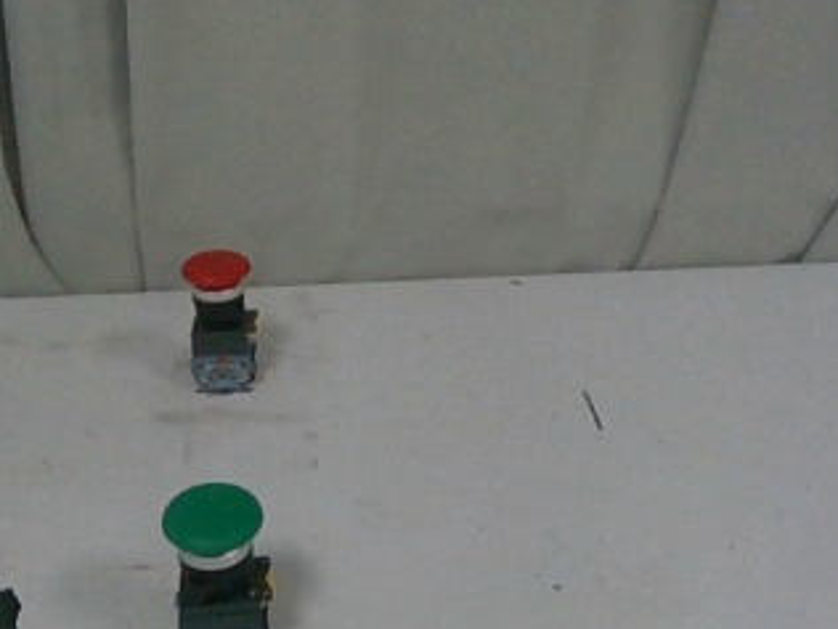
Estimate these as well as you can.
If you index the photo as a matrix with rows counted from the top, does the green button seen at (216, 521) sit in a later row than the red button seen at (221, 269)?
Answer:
yes
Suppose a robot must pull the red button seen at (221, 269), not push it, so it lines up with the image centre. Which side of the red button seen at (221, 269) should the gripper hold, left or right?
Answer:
right
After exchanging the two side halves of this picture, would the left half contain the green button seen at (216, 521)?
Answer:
no
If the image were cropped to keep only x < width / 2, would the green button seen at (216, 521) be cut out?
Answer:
no
